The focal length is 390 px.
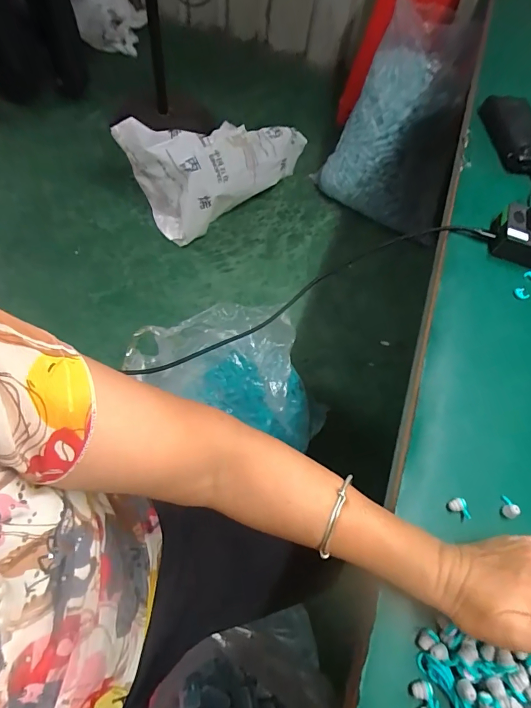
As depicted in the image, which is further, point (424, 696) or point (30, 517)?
point (424, 696)

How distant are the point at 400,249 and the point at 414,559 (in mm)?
1297

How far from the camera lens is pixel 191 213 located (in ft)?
4.253

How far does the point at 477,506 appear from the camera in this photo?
0.366 meters

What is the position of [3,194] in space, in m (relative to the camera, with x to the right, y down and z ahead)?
(-0.868, -0.528, 1.300)

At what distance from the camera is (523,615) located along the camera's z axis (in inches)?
10.06

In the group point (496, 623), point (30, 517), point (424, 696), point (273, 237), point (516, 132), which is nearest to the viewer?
point (30, 517)

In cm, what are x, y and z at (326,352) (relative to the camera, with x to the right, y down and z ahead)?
(19.5, -0.4, 125.1)

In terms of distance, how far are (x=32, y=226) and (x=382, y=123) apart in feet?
3.807

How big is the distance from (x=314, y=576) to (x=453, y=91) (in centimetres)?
129.7

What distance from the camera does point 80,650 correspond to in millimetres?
285

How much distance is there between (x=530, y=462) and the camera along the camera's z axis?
0.393m

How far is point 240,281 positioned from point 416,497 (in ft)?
3.431

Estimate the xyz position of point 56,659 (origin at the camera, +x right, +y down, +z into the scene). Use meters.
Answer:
(-0.138, 0.201, 0.258)

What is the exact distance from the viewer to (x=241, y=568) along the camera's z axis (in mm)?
493

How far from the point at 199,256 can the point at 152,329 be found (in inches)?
26.03

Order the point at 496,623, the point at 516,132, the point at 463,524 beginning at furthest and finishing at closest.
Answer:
the point at 516,132 → the point at 463,524 → the point at 496,623

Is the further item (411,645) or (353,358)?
(353,358)

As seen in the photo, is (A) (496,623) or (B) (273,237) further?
(B) (273,237)

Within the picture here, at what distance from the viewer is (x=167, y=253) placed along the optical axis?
1.321 m

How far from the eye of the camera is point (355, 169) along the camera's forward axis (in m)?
1.322

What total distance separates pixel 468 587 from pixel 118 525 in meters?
0.314

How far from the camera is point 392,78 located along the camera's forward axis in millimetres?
1209
